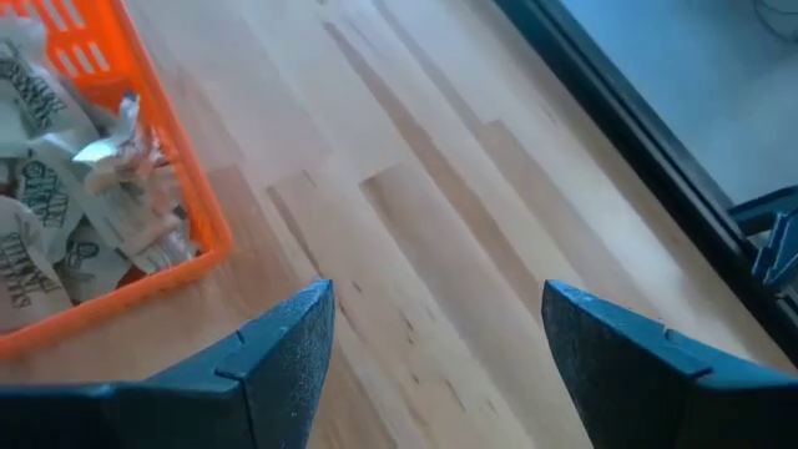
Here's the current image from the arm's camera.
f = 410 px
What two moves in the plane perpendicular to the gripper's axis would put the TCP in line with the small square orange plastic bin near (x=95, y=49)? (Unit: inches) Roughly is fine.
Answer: Left by 7 in and up by 3 in.
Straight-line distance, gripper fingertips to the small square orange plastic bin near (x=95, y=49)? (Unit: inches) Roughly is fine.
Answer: Roughly 9 in.
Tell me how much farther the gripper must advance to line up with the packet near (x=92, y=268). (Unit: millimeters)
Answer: Roughly 64 mm.
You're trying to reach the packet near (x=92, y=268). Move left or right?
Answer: Left.
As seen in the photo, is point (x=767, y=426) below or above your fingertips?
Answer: Below.
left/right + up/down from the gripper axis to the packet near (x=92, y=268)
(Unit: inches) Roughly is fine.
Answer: Left by 6 in and down by 1 in.
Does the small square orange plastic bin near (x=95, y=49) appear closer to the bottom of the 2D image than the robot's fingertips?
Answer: No.
